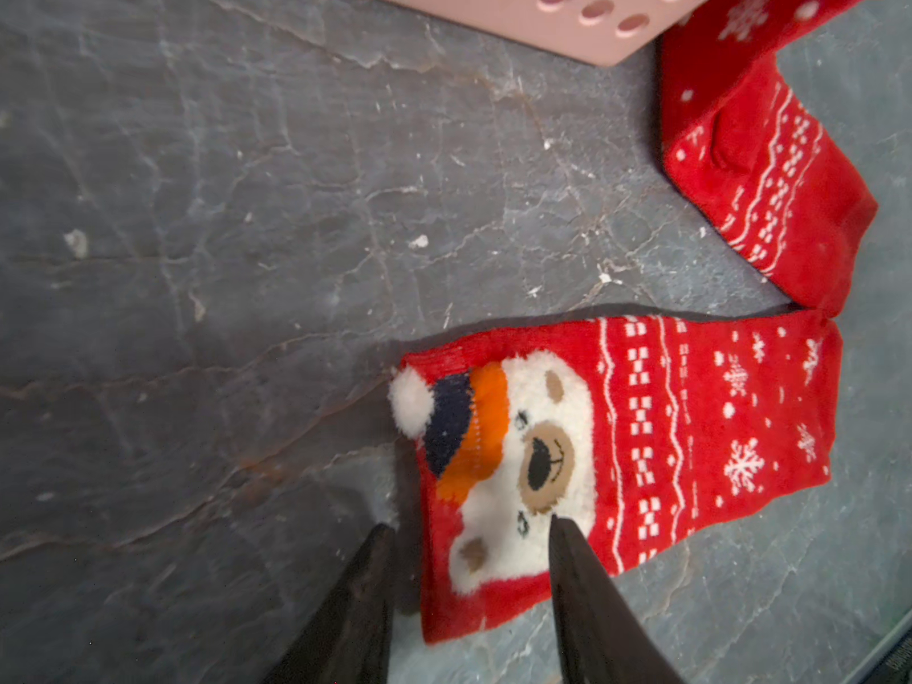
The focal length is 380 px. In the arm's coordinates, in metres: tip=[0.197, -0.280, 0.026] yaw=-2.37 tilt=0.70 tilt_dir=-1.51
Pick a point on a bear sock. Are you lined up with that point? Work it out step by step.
Bear sock: at (688, 426)
Spot straight below the gripper: (460, 539)
Error right in the image ≈ 0.099 m
Error up in the image ≈ 0.018 m
Image right, in the arm's axes = (cos(yaw), sin(yaw)) = (cos(-2.37), sin(-2.37)) = (-0.717, -0.697)
Image up, in the arm's axes = (-sin(yaw), cos(yaw)) = (0.697, -0.717)
Move = error right × image right + error up × image up = 0.099 × (-0.717, -0.697) + 0.018 × (0.697, -0.717) = (-0.058, -0.082) m
Target = tip + move = (0.197, -0.280) + (-0.058, -0.082) = (0.139, -0.362) m
Length of the move = √((-0.058)² + (-0.082)²) = 0.100 m
Lined up (within 0.02 m)? 0.100 ≥ 0.02, so no
